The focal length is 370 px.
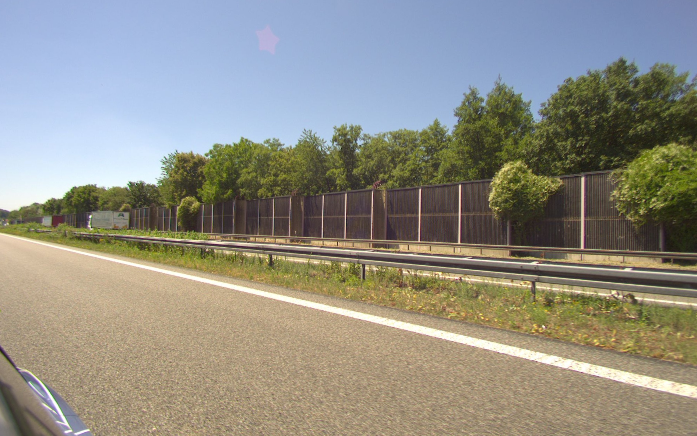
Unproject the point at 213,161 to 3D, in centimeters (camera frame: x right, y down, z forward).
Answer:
(-2126, -864, 5723)

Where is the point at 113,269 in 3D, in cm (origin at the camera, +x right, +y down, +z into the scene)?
(-772, 164, 1195)

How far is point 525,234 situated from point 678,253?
26.0ft

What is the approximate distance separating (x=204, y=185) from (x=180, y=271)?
57.3 metres

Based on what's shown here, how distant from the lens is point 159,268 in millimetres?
12165

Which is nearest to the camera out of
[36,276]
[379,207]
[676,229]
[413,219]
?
[36,276]

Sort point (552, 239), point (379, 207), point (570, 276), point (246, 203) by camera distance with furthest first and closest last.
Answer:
point (246, 203)
point (379, 207)
point (552, 239)
point (570, 276)

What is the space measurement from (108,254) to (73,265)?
5625mm

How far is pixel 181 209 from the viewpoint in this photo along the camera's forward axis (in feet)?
199

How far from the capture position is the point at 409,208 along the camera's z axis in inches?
1295

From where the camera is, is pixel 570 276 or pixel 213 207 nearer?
pixel 570 276

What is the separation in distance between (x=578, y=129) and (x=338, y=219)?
71.3 ft

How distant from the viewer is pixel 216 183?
2040 inches

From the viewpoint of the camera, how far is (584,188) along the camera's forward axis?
23.5 m

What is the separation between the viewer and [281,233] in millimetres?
43510

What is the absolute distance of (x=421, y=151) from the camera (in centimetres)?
3538

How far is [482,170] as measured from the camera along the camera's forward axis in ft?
100

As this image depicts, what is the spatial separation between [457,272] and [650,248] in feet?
65.3

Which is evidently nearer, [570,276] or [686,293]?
[686,293]

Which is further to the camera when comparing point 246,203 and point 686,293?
point 246,203

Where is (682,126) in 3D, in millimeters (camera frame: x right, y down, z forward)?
(21337, -5650, 23786)

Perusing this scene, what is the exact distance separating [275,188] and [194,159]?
24.4 m

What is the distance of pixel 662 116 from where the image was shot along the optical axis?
2520 cm
